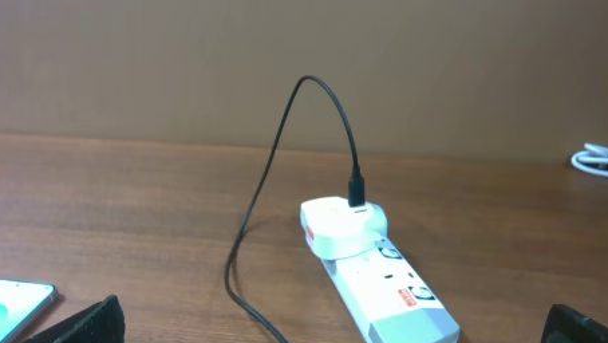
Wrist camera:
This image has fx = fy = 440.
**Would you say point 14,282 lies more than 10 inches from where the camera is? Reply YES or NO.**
YES

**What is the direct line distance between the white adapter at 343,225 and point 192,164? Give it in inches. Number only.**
11.9

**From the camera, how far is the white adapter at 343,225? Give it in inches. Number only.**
14.3

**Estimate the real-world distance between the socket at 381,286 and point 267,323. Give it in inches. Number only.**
3.7

